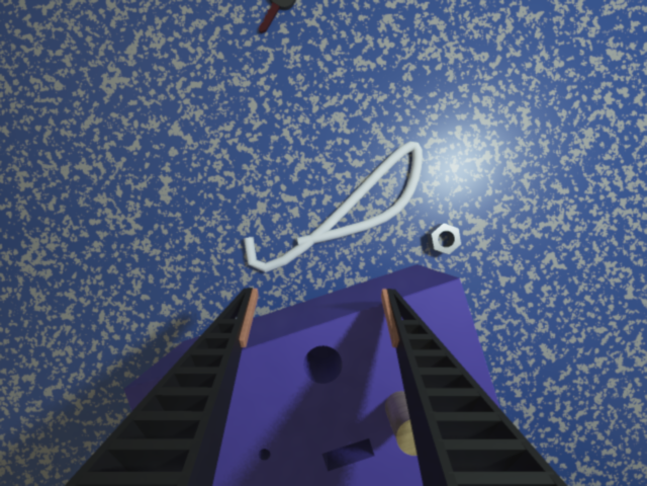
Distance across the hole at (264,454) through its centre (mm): 6 mm
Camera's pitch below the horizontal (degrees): 88 degrees
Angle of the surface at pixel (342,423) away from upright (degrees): 90 degrees
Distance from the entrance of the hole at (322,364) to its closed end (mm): 32 mm
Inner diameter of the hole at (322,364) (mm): 20 mm
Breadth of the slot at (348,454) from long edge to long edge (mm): 10 mm
